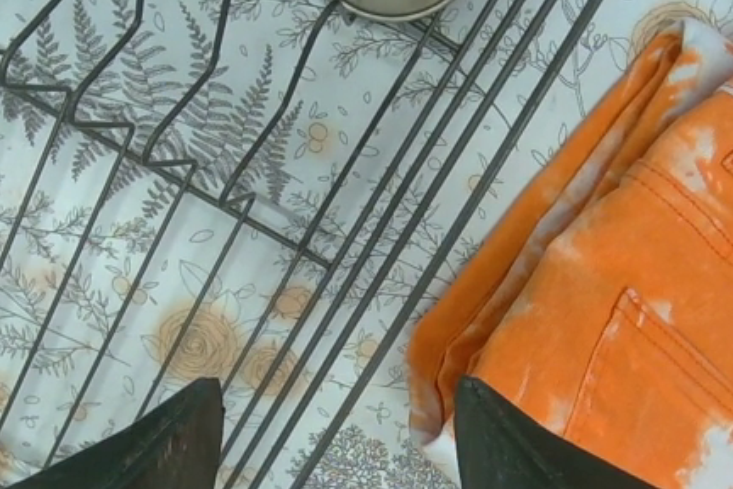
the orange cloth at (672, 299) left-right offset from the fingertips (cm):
right by 14.2
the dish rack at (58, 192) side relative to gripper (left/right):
left
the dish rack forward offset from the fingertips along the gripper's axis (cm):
16.9
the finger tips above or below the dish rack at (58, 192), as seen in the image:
below
